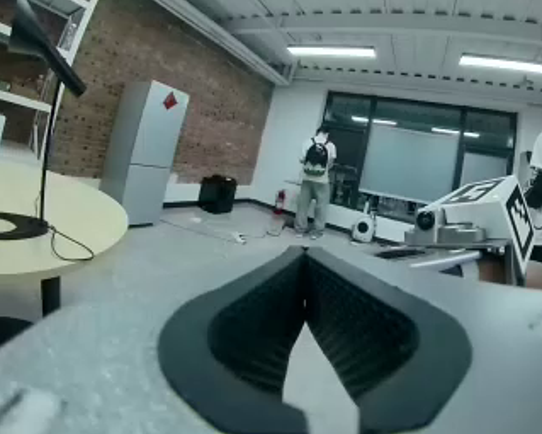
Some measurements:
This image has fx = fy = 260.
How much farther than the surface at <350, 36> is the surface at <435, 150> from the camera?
Looks like 1.1 m.
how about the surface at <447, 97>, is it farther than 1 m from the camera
yes
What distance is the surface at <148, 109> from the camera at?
Around 2.2 m.
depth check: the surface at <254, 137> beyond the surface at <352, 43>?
yes
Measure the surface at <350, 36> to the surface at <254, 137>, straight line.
Close to 2.6 m.
